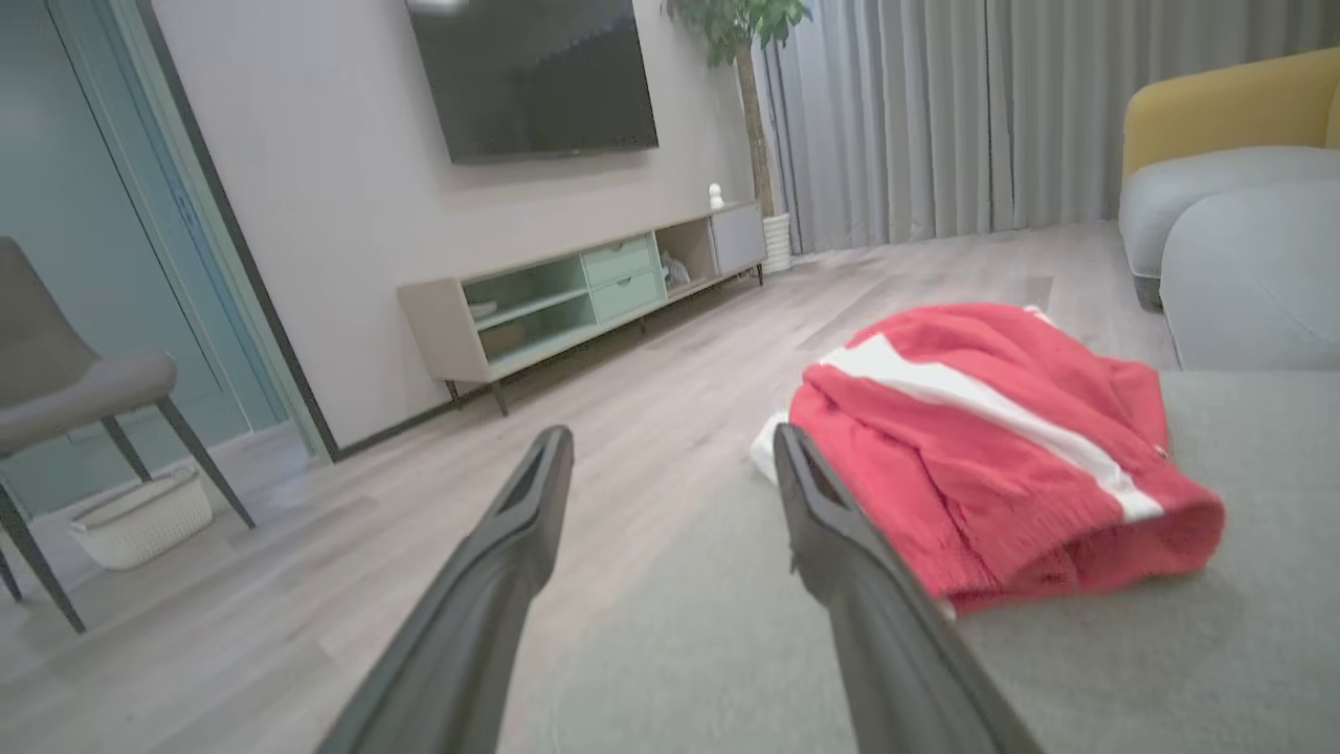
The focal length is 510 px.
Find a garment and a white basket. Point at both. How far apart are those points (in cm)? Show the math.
Garment: at (995, 451), depth ~ 23.8 cm
White basket: at (141, 518), depth ~ 133.0 cm
Offset across the image ~ 162.7 cm
Depth offset = 133.0 - 23.8 = 109.2 cm
Straight-line distance = sqrt(offset across the image**2 + depth offset**2) = sqrt(162.7**2 + 109.2**2) = 195.9 cm
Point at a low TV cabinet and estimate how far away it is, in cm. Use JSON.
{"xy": [586, 298], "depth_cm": 209.4}
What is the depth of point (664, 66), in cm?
276.4
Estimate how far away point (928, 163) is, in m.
3.26
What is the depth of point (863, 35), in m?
3.21
